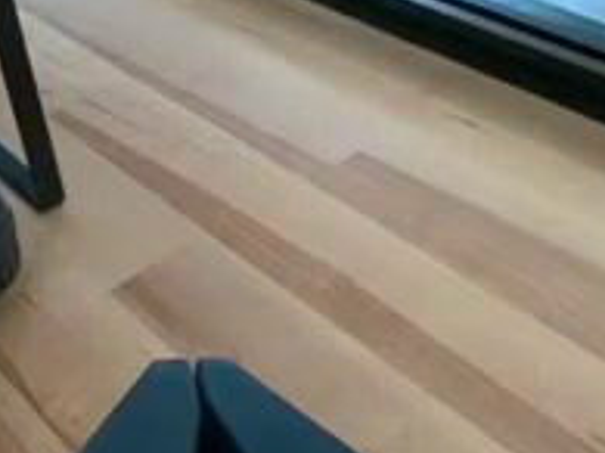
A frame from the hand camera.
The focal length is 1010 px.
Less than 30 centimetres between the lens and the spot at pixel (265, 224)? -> No
